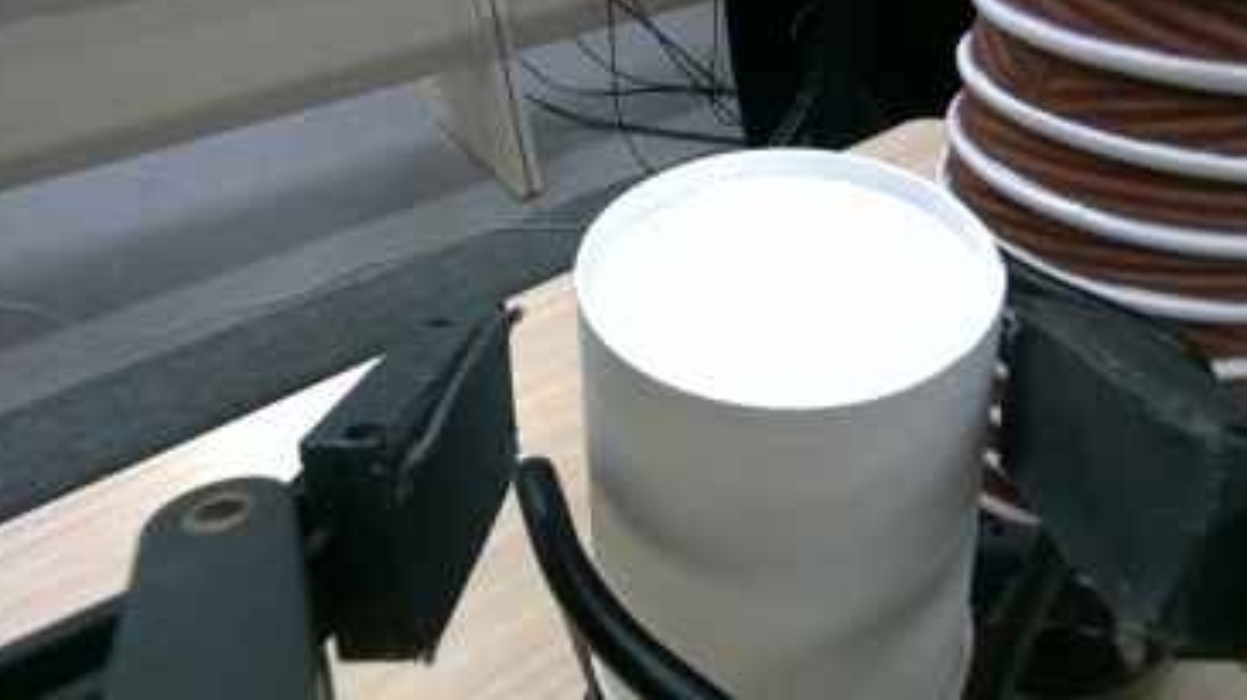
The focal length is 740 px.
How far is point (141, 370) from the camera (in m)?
1.26
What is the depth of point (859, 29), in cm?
123.8
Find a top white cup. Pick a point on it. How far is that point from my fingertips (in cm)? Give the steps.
Where the fingertips would meet: pixel (763, 340), depth ≈ 11.4 cm
Top white cup: pixel (787, 394), depth ≈ 7.5 cm
Ahead = object depth - fingertip depth = 7.5 - 11.4 = -3.9 cm
Right of the fingertips ≈ -0.1 cm
Down from the fingertips ≈ 0.3 cm
Distance = √(ahead² + right² + down²) = √((-3.9)² + (-0.1)² + 0.3²) = 3.9 cm
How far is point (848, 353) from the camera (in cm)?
7.9
